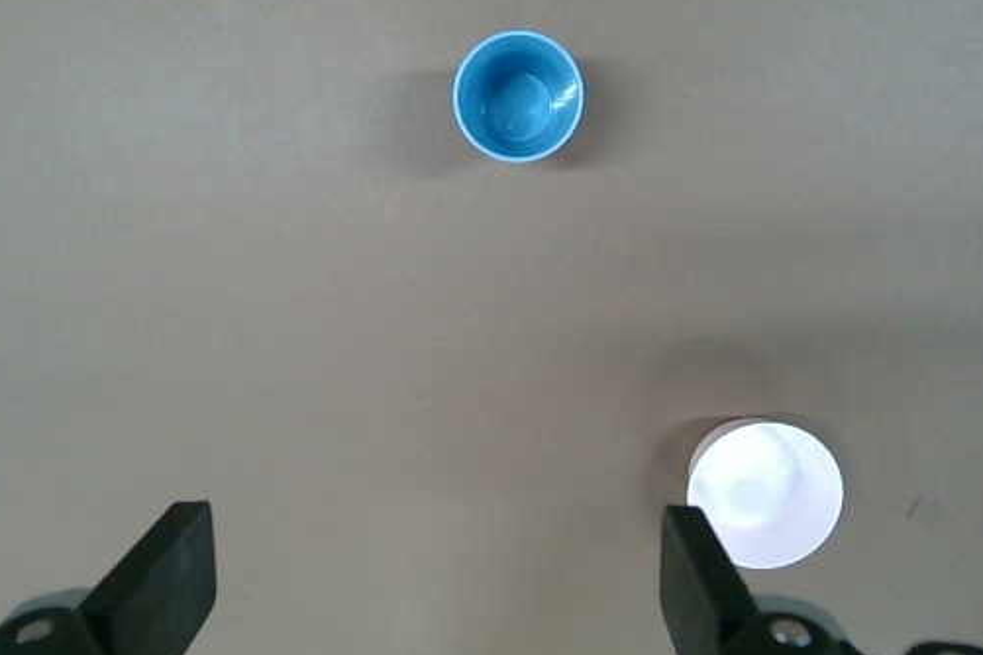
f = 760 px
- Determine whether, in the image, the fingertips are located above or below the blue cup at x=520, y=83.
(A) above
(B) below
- B
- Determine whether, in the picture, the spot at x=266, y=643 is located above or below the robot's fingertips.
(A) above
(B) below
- B
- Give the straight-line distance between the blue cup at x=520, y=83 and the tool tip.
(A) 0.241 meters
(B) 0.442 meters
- B
